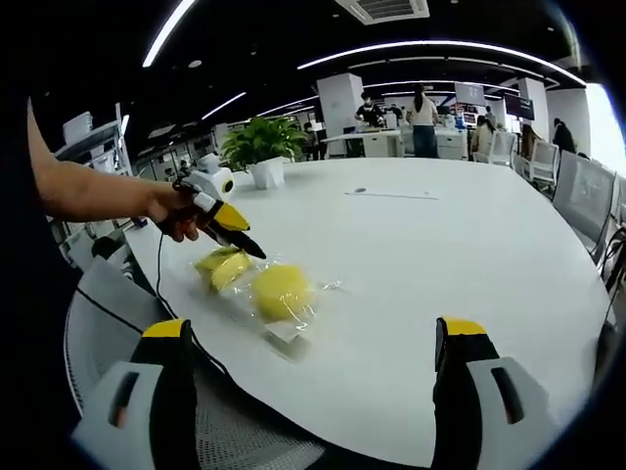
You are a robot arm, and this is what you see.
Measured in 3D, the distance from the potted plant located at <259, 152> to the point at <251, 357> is 79.2 centimetres.
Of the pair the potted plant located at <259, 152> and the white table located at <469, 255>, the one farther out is the potted plant.
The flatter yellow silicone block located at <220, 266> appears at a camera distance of 33.7 centimetres.
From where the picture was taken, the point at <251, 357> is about 20.2 centimetres away.
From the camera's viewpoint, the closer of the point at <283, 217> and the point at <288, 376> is the point at <288, 376>.
